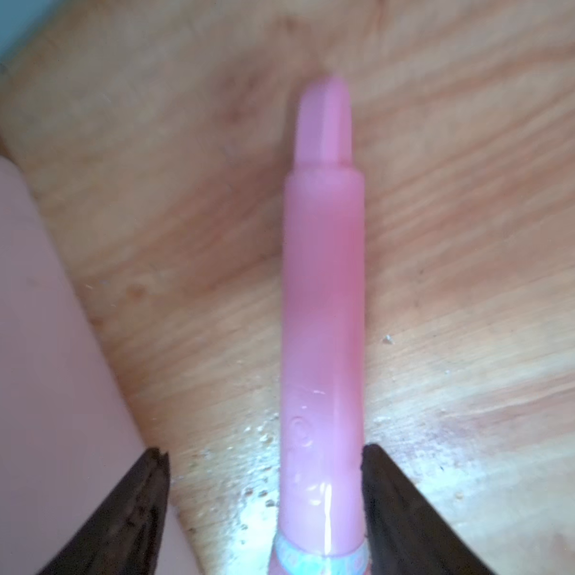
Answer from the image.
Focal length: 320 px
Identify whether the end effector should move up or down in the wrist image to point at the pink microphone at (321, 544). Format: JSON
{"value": "down"}
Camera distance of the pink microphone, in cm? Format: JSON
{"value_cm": 10.9}
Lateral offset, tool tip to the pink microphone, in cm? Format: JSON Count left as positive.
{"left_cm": -1.9}
